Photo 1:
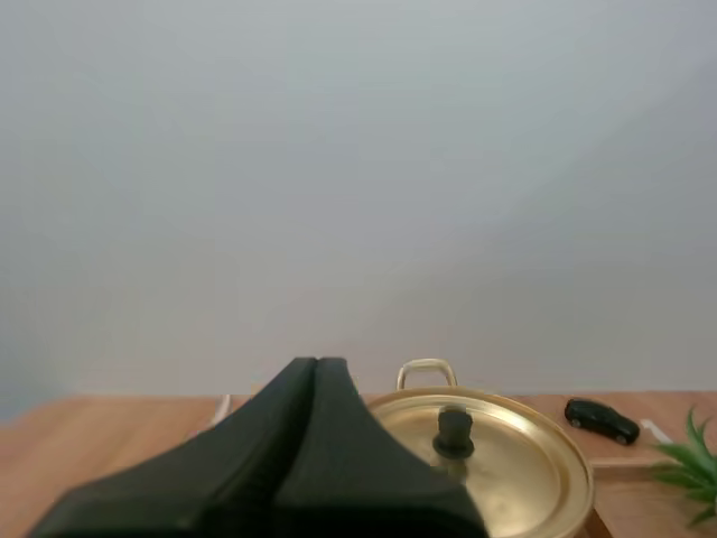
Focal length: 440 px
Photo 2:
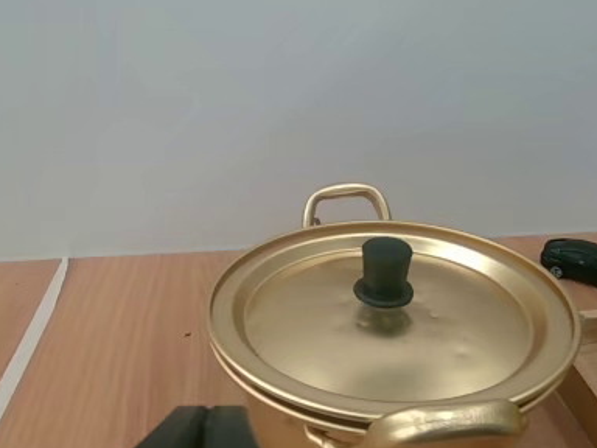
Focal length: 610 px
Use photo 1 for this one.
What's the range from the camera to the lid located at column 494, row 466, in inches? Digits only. 11.0
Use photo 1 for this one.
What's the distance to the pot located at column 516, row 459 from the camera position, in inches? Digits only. 11.4
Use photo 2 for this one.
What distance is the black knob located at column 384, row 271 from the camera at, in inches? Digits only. 10.7
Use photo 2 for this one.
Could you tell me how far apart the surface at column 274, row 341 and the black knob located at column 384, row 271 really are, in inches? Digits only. 2.3
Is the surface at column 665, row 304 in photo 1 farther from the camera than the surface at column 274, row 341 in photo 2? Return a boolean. true
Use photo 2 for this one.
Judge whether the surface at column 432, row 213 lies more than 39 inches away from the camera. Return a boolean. false
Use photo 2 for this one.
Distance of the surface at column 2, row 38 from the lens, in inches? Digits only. 16.4
